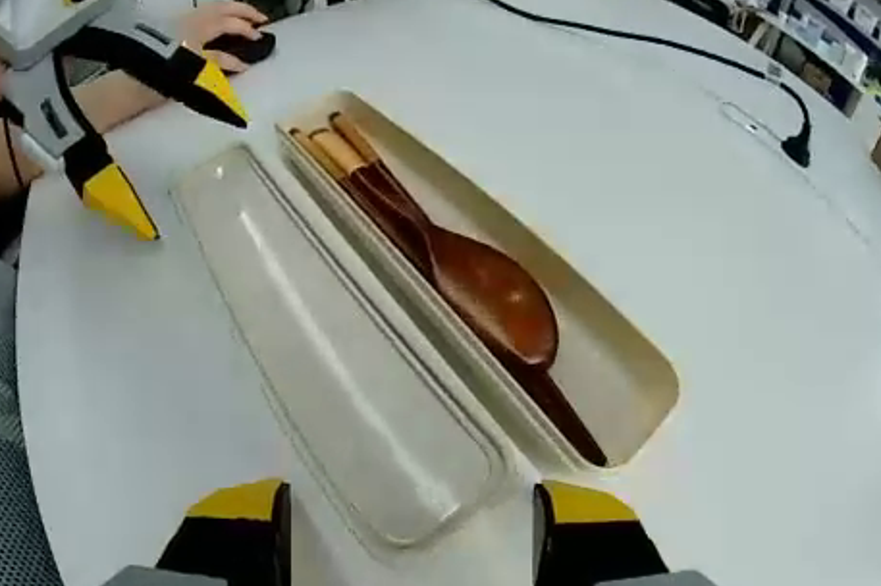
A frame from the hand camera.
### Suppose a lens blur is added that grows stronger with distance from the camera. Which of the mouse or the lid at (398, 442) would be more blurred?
The mouse.

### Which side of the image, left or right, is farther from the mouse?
Right.

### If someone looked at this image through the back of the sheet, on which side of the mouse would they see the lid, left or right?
Left.

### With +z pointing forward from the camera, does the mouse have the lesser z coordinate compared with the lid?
No.

